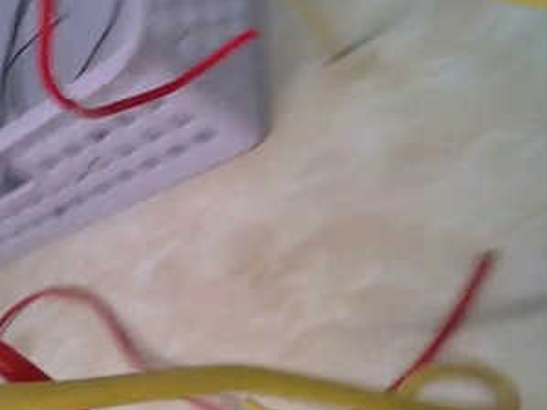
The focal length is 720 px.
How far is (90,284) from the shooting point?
333 millimetres

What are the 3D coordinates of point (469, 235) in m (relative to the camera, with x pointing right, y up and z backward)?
(0.060, -0.010, -0.232)

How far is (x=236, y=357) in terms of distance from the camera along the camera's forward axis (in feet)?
0.870

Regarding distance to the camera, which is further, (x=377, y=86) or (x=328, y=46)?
(x=328, y=46)

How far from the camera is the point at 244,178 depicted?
30.1 cm

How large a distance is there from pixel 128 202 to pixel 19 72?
17.8 centimetres

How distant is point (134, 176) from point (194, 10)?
7.6 centimetres

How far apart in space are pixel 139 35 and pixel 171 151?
2.65 inches

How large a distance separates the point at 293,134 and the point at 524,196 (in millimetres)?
99

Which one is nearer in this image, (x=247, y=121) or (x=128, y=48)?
(x=128, y=48)

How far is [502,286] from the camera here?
219 mm

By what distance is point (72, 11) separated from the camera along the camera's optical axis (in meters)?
0.444

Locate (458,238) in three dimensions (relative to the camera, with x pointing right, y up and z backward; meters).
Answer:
(0.057, -0.011, -0.234)

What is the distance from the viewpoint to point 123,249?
0.329 meters

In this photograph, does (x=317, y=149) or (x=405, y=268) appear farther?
(x=317, y=149)

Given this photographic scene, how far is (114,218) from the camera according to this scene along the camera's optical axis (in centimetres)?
34.3

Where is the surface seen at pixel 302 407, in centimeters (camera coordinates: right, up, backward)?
(1.0, -6.8, -23.9)

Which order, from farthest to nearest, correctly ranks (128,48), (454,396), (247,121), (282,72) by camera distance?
(282,72) → (247,121) → (128,48) → (454,396)

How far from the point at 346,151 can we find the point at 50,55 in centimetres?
23.7

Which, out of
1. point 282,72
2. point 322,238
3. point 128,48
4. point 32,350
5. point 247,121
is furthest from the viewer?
point 32,350

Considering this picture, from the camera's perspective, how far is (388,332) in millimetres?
234

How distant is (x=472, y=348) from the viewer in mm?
216
